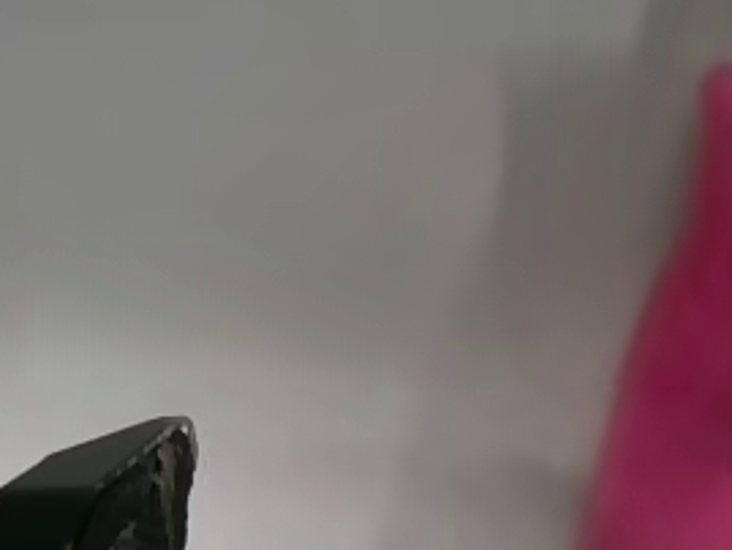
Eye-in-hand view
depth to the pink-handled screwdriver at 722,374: 106 millimetres
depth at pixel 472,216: 113 millimetres
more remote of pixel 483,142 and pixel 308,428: pixel 308,428
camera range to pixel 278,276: 123 millimetres
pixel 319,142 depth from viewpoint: 115 millimetres
